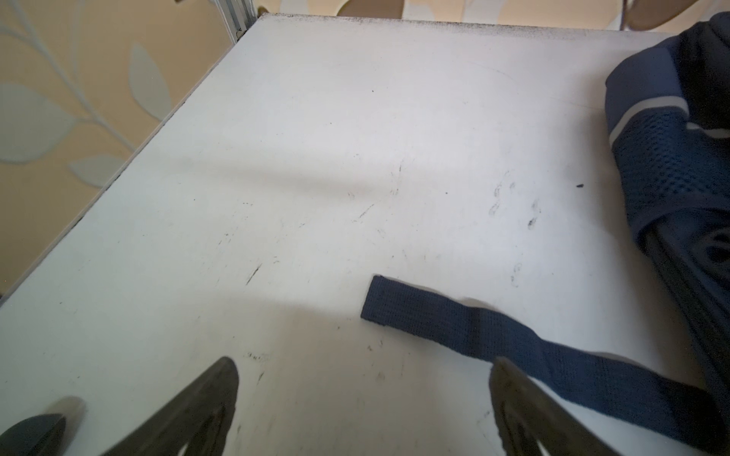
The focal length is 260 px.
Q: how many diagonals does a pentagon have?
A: a pentagon has five diagonals.
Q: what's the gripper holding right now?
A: nothing, it's empty
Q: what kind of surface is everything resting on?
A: a scuffed white flat surface
Q: Who's closer to the camera, the spot at 568,240 or the backpack strap seen at 493,335?
A: the backpack strap seen at 493,335
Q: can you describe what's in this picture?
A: two dark gripper fingers reach over a scuffed white surface where a navy strap trails from a dark blue fabric item with mesh on the right, with leaf-patterned walls behind.
